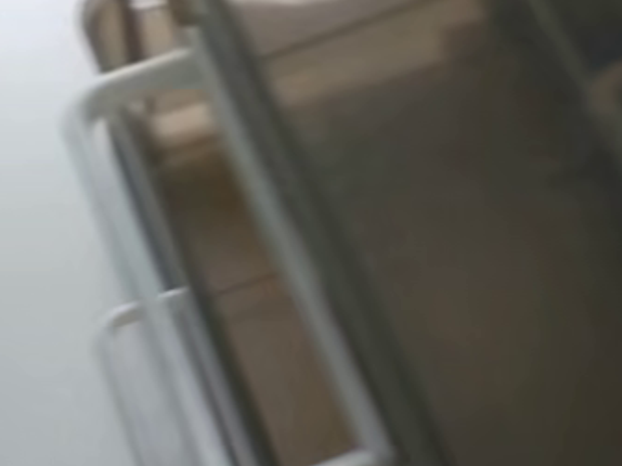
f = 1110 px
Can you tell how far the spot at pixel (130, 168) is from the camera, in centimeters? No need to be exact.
44cm from the camera.
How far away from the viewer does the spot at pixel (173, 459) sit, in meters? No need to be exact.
Around 0.43m.
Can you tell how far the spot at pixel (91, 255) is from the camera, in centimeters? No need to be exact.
It's roughly 45cm from the lens.
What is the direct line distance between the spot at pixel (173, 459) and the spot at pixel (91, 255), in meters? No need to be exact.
That's roughly 0.09m.
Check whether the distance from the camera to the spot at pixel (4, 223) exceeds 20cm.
yes
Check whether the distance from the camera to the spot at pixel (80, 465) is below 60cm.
yes
